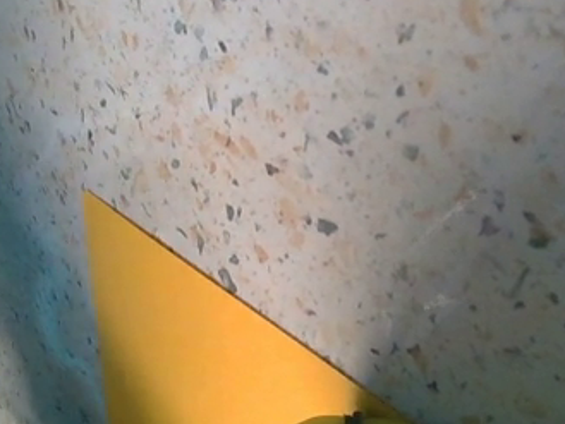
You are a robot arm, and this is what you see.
**Which sits further from the lens, the surface at (x=60, y=38) or the surface at (x=413, y=205)?**
the surface at (x=60, y=38)

**How much farther from the camera is the surface at (x=12, y=201) than the surface at (x=349, y=160)?**
9.9 centimeters

**between the surface at (x=201, y=45) and the surface at (x=493, y=236) which is further from camera**
the surface at (x=201, y=45)

